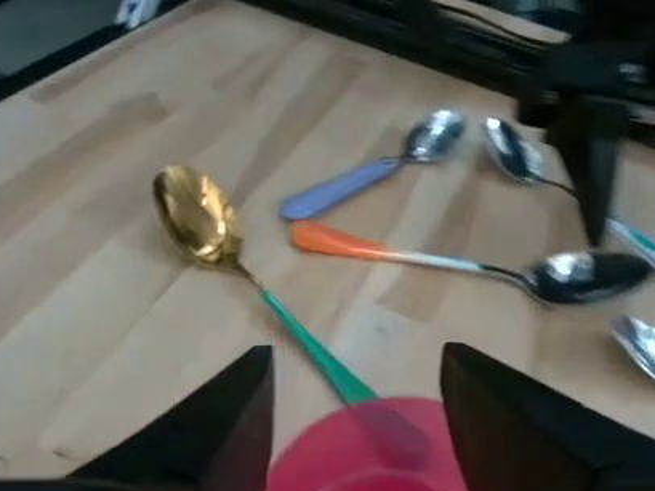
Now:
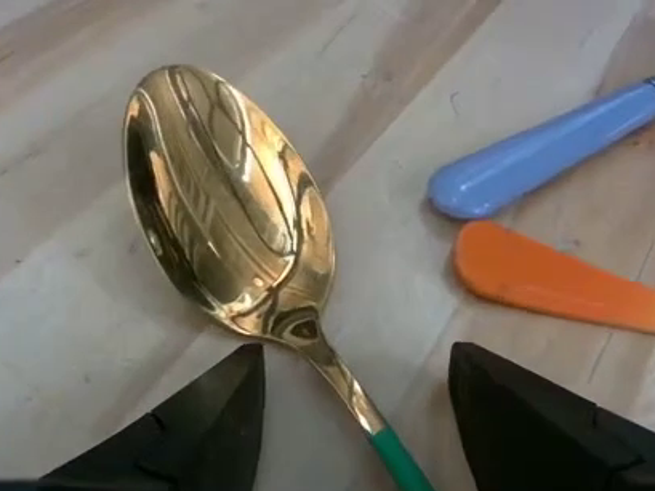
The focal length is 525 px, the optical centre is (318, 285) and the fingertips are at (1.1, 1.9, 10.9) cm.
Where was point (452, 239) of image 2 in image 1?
[291, 228]
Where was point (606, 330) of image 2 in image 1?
[356, 259]
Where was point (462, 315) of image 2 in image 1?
[297, 258]
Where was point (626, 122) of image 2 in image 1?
[372, 176]
